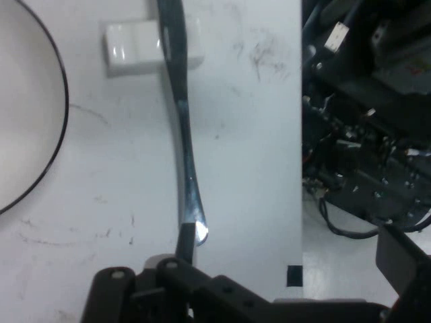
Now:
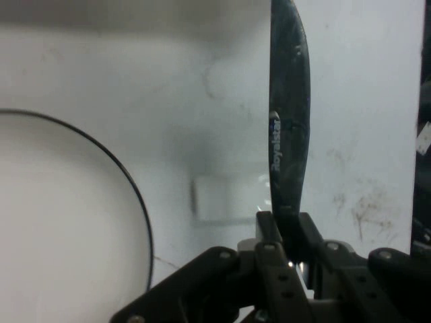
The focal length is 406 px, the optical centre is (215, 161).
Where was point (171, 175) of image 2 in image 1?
[82, 31]
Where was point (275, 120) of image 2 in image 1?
out of view
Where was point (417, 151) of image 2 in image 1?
[330, 50]
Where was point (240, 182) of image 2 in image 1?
[146, 29]
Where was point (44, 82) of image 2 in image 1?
out of view
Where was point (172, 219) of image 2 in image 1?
[87, 71]
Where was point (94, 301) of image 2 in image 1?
[21, 147]
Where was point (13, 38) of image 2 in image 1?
out of view
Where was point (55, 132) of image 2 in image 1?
out of view
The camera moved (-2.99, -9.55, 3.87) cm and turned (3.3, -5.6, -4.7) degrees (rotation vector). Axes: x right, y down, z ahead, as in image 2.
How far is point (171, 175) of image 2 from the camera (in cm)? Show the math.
Same point in image 1: (82, 31)
Lens distortion: small
Corrected for the turn = (82, 31) rotated by (-3.3, 5.6, 4.7) degrees = (136, 51)
Disparity in y = 51 - 175 = -124 px
Pixels from centre = 51 - 161 = -110 px
Depth = (focal length * move down - pixels from centre * move ahead) / disparity = (406 * (-9.55) - (-110) * 3.87) / (-124) = (-3877.3 - (-425.7)) / (-124) = -3451.6 / (-124) = 27.8 cm
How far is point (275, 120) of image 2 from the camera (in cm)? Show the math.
Same point in image 1: out of view, so can't triangulate
Depth ≈ 17.2 cm
